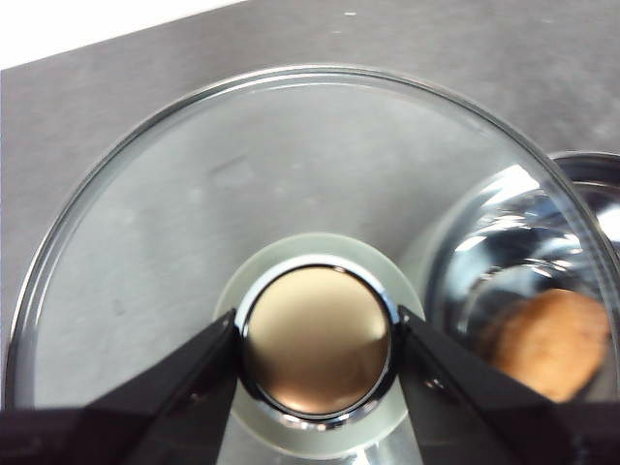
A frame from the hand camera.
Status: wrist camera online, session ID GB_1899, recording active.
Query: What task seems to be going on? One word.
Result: Cooking
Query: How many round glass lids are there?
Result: There is one round glass lid.
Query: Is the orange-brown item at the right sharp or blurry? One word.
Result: Blurry
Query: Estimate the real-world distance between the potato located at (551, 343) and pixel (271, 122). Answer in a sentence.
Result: Between the potato located at (551, 343) and pixel (271, 122), the distance is 322 millimeters.
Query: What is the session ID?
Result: The session ID is GB_1899.
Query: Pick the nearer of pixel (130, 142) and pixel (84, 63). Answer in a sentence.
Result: In this photo, of pixel (130, 142) and pixel (84, 63), the one closer to the camera is pixel (130, 142).
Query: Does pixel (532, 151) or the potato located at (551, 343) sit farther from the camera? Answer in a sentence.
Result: Checking pixel (532, 151) against the potato located at (551, 343), the farther from the camera turns out to be the potato located at (551, 343).
